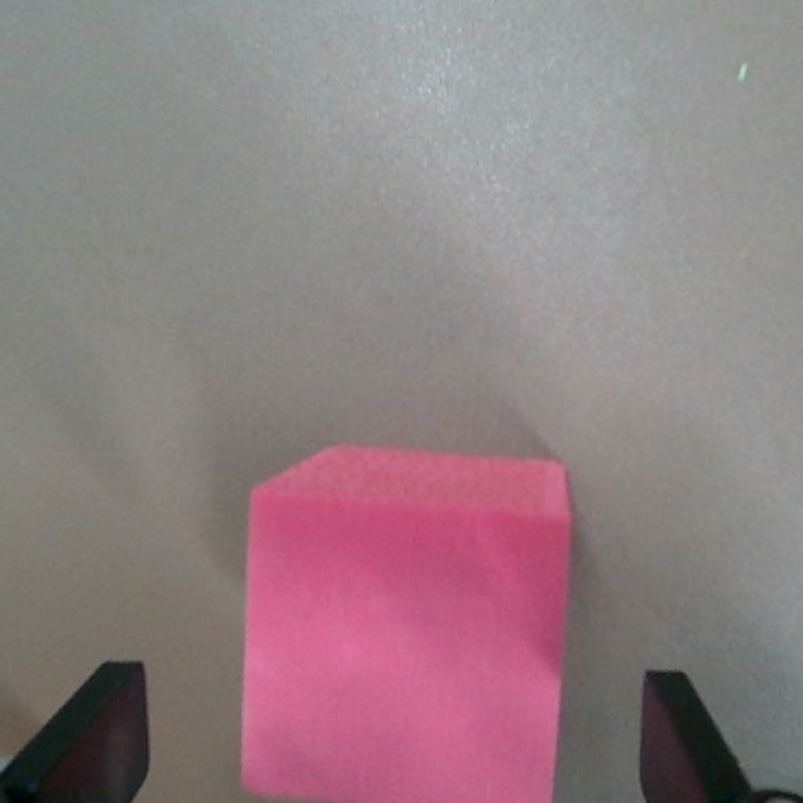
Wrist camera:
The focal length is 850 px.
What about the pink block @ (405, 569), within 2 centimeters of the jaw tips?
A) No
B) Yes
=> A) No
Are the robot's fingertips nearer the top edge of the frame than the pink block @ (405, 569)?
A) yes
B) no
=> B) no
